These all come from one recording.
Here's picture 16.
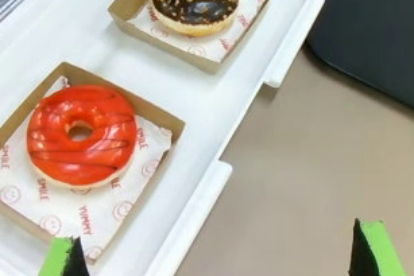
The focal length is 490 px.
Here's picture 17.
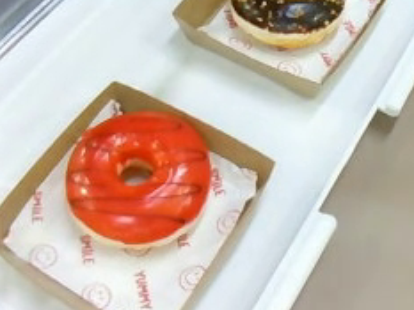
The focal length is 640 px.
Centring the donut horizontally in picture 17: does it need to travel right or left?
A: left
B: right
B
